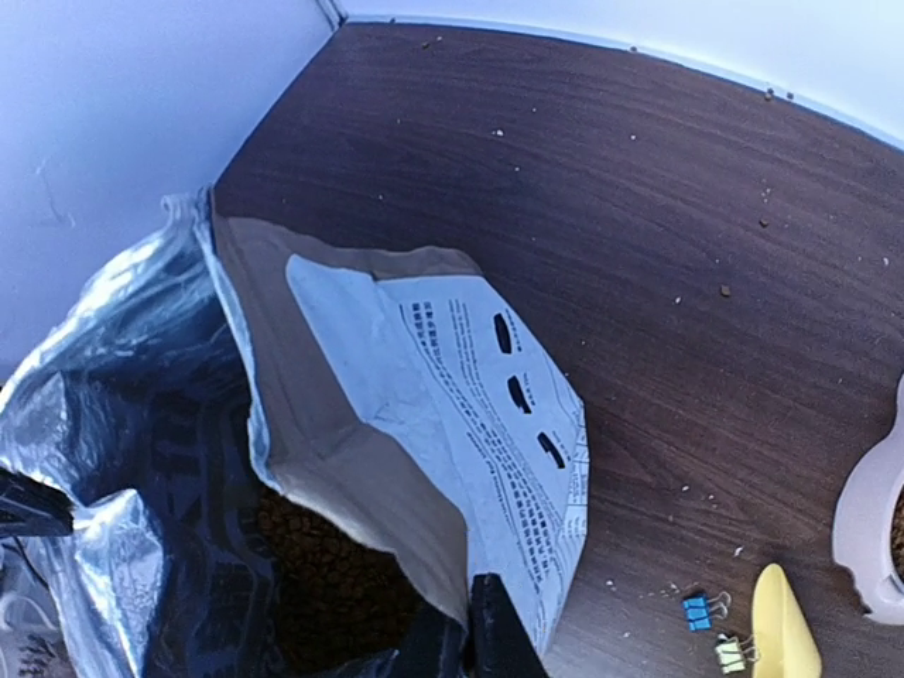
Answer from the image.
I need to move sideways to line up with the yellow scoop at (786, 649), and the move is 22.4 centimetres right.
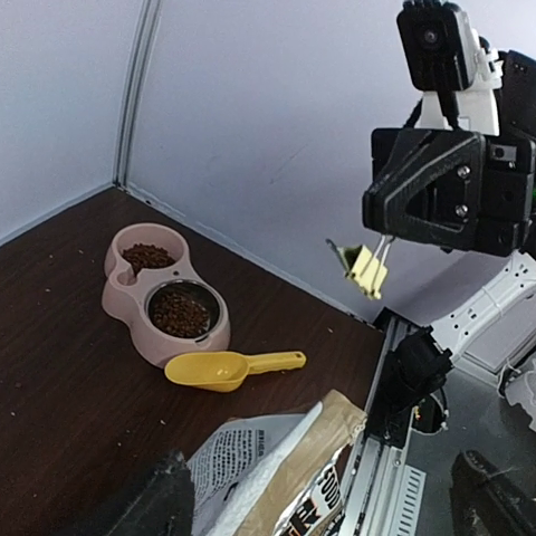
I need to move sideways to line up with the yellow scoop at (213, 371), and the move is 14.9 centimetres left.
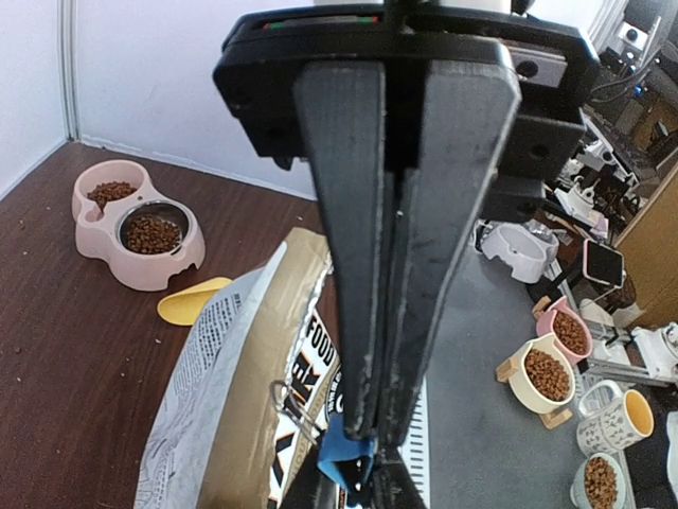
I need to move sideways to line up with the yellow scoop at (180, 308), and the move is 22.1 centimetres left.
